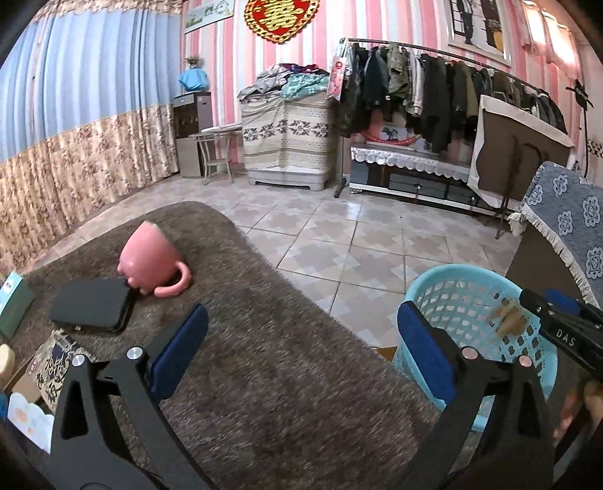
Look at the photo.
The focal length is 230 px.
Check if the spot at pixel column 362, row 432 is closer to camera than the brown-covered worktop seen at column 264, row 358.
Yes.

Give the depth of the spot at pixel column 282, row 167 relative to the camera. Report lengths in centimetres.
192.0 cm.

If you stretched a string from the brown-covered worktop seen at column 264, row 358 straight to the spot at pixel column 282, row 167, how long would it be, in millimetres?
1883 mm.

